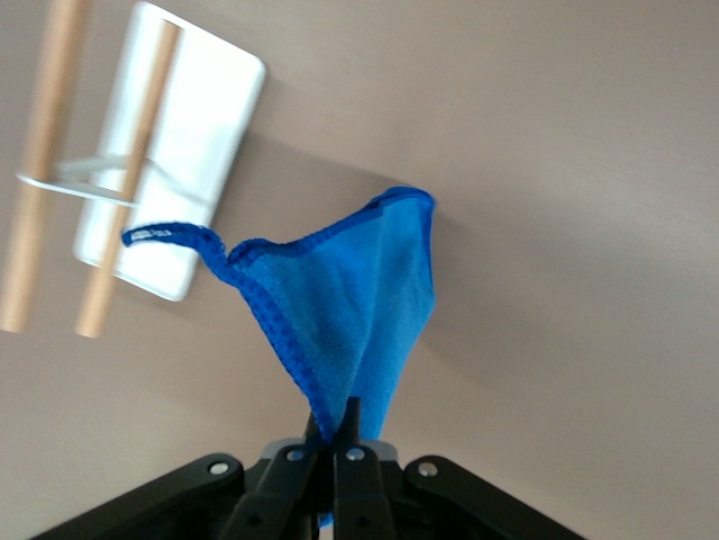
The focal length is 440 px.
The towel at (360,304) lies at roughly nineteen centimetres from the camera.
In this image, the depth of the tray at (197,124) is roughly thirty-seven centimetres.
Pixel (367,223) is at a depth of twenty-two centimetres.
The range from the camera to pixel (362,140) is thirty-eight centimetres.
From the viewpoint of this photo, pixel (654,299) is forty-one centimetres away.
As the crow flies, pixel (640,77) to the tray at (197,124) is thirty-seven centimetres.
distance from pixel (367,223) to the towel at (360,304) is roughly five centimetres
